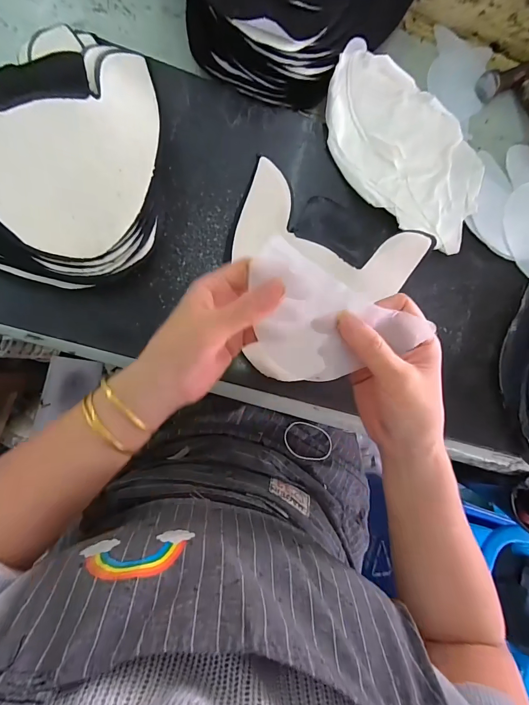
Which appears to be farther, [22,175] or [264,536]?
[22,175]

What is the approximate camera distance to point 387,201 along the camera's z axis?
1.187 ft

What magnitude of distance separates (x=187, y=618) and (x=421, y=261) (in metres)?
0.37

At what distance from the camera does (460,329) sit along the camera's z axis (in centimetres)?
38.0

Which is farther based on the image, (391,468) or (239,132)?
(239,132)

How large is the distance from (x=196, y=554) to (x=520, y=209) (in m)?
0.48

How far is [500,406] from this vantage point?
0.38 m

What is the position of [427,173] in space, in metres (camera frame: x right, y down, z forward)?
(0.182, -0.200, 0.383)

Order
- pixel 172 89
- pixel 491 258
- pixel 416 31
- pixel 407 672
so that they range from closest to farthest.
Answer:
pixel 407 672
pixel 172 89
pixel 491 258
pixel 416 31

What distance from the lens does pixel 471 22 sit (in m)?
0.44

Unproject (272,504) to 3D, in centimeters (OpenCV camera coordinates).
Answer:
(0.9, 16.2, 36.7)

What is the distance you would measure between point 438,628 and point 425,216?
0.38 metres

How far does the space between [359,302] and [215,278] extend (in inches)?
4.05

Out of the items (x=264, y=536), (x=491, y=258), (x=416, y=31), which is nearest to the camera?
(x=264, y=536)

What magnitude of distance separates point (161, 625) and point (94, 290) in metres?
0.27

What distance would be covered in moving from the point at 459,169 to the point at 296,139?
19.3cm

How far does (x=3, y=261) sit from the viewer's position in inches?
11.57

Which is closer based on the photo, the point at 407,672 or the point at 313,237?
the point at 407,672

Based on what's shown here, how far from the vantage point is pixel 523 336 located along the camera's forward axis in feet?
1.25

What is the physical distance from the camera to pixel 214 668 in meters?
0.15

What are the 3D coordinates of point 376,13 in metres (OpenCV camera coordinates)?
(0.128, -0.388, 0.394)

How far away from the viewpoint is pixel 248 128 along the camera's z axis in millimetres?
361

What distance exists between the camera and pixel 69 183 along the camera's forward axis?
0.966 feet
